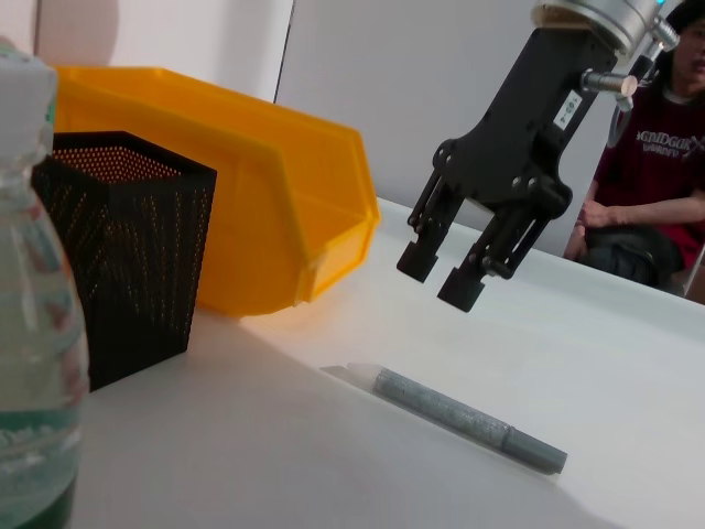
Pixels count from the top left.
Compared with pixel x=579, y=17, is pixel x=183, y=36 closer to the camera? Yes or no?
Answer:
No
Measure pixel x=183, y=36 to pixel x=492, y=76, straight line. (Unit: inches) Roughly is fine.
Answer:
14 inches
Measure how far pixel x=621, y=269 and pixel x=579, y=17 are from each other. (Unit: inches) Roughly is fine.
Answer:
65 inches
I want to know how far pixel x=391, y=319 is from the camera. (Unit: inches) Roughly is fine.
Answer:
20 inches
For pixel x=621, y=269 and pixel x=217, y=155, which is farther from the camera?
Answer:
Pixel x=621, y=269
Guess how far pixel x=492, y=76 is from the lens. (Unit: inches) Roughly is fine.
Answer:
30 inches
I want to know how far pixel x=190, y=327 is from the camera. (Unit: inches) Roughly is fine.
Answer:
15 inches
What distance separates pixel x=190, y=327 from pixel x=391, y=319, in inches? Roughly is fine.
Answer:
7 inches
